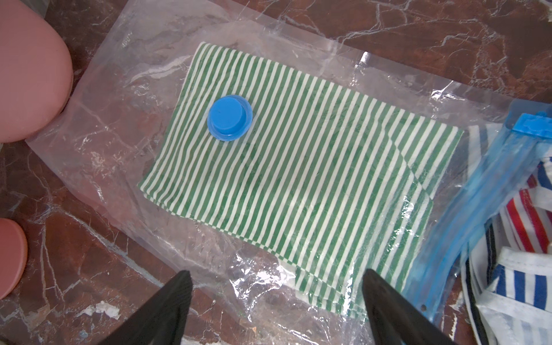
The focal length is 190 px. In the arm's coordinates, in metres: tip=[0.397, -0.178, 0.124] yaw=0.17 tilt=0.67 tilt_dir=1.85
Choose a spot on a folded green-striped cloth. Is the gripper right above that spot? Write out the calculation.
Folded green-striped cloth: at (298, 179)
Spot straight below the gripper: (284, 244)
Error right in the image ≈ 0.017 m
Error up in the image ≈ 0.063 m
Image right, in the arm's axes = (cos(yaw), sin(yaw)) = (cos(0.17), sin(0.17)) = (0.986, 0.169)
Image up, in the arm's axes = (-sin(yaw), cos(yaw)) = (-0.169, 0.986)
Move = error right · image right + error up · image up = 0.017 · (0.986, 0.169) + 0.063 · (-0.169, 0.986) = (0.006, 0.065) m
New position = tip + move = (0.397, -0.178) + (0.006, 0.065) = (0.403, -0.113) m
Length of the move = √(0.006² + 0.065²) = 0.065 m
Lined up (within 0.02 m)? 0.065 ≥ 0.02, so no
